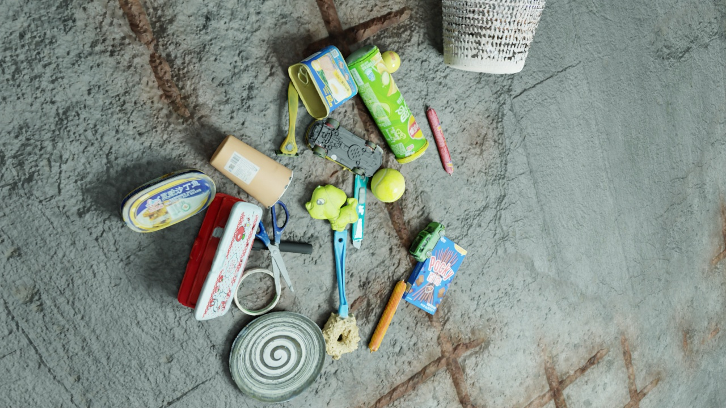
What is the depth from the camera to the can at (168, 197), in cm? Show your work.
Edges: (122, 219), (214, 182)
Real span across the view ≈ 15.8 cm
Apparent span = √((214 - 122)² + (219 - 182)²) = 99 px
Focal length ≈ 520 px
Distance = focal length · real span / apparent span = 520 · 15.8 / 99 = 83.0 cm
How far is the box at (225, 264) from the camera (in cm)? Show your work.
Edges: (237, 198), (197, 319)
Real span across the view ≈ 20.8 cm
Apparent span = √((237 - 197)² + (319 - 198)²) = 127 px
Distance = focal length · real span / apparent span = 520 · 20.8 / 127 = 85.2 cm
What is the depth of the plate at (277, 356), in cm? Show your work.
Edges: (229, 355), (326, 355)
Real span across the view ≈ 17.8 cm
Apparent span = 326 - 229 = 97 px
Distance = focal length · real span / apparent span = 520 · 17.8 / 97 = 95.4 cm
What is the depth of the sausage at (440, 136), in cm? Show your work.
Edges: (429, 106), (451, 173)
Real span across the view ≈ 14.5 cm
Apparent span = √((451 - 429)² + (173 - 106)²) = 71 px
Distance = focal length · real span / apparent span = 520 · 14.5 / 71 = 106.2 cm
